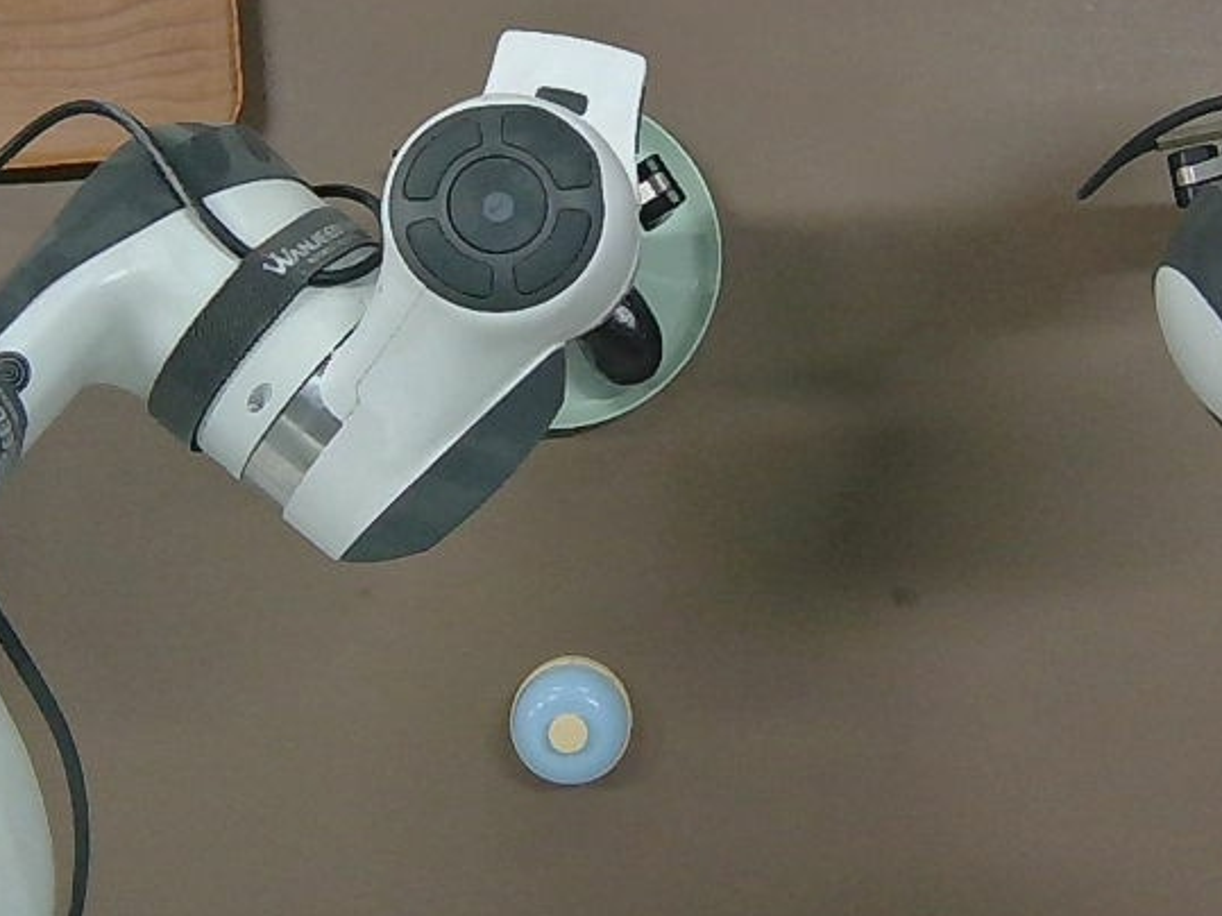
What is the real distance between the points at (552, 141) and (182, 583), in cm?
45.5
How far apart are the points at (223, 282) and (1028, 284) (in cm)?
48.4
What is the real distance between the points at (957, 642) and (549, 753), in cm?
22.7
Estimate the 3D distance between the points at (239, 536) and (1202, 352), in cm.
52.4
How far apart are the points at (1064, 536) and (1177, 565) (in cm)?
6.3
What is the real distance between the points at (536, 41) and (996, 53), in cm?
32.8
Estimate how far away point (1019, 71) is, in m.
0.862
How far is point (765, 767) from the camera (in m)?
0.835
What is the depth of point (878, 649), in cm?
83.9
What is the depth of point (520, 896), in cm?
81.9
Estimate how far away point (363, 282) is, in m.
0.538
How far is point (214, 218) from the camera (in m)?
0.525
